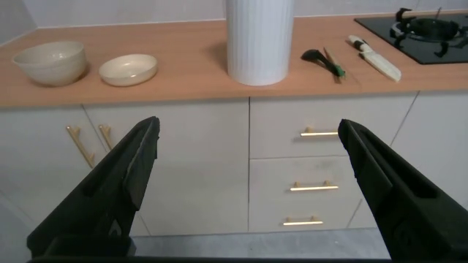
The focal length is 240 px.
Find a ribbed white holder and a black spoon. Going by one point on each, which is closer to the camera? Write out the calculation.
Ribbed white holder: at (259, 40), depth ~ 43.1 cm
Black spoon: at (311, 55), depth ~ 56.1 cm
Depths: 43.1 < 56.1
Closer: ribbed white holder
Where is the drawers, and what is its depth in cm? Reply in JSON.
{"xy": [322, 161], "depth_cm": 63.2}
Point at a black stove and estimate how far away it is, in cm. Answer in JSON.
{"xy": [431, 28], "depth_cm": 66.5}
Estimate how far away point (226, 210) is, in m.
0.765
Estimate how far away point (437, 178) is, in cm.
71.4
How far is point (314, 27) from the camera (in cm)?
77.7
